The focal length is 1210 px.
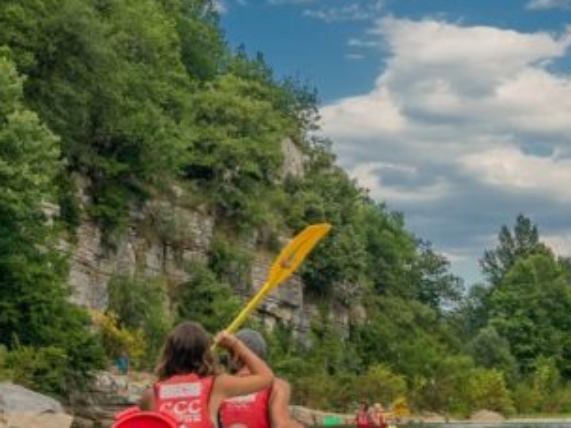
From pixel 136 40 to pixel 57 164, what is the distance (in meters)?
18.5

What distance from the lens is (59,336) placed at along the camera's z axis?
1402 inches

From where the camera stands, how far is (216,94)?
6373 centimetres

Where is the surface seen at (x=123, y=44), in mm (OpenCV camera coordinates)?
(-6817, -7216, 54017)

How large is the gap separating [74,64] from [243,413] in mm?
38096

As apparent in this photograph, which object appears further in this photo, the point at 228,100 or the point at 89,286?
the point at 228,100

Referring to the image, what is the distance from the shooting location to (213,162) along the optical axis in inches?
2391

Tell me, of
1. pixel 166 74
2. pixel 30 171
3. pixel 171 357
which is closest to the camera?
pixel 171 357

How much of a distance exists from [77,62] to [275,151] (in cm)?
1922

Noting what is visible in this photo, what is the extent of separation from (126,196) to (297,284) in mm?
14639

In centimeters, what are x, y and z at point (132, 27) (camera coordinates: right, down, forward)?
(-642, -795, 5407)

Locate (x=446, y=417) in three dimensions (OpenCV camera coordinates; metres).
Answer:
(8.90, 11.38, 66.83)

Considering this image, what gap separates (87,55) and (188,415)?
3937cm

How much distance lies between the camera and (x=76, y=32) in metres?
45.7

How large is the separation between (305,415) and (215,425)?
3991 centimetres

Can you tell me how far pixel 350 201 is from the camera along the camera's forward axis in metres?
73.6

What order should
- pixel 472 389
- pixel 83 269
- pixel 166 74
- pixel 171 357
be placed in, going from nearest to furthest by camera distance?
pixel 171 357 → pixel 83 269 → pixel 166 74 → pixel 472 389

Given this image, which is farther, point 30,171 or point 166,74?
point 166,74

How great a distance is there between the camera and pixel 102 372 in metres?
37.8

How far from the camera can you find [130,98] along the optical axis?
171 feet

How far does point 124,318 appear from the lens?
4859cm

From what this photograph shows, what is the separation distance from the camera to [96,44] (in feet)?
152

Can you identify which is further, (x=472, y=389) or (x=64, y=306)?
(x=472, y=389)
